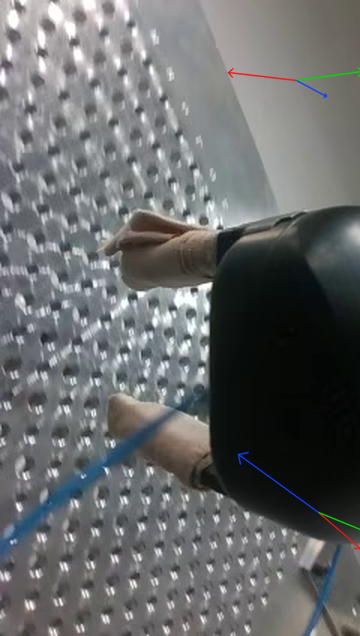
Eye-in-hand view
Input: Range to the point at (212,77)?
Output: about 274 millimetres
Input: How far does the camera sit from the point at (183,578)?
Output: about 256 millimetres
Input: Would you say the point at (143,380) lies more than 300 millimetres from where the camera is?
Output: nope
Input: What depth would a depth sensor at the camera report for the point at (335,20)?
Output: about 365 millimetres
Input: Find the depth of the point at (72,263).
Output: about 215 millimetres
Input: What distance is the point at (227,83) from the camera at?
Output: about 282 millimetres
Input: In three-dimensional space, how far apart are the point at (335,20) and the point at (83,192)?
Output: about 291 millimetres
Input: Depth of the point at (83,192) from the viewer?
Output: about 219 millimetres
